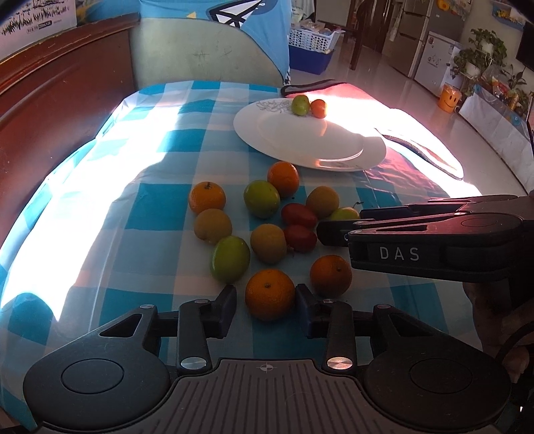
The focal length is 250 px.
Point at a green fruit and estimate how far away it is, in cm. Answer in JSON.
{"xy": [230, 259], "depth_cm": 16.1}
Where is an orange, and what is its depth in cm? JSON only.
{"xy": [269, 292], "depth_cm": 13.8}
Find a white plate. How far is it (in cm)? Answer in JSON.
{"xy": [336, 144], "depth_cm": 29.9}
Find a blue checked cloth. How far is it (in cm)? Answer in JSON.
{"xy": [104, 241], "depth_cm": 18.3}
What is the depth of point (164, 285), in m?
0.168
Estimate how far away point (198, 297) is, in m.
0.166
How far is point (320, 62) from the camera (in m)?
1.472
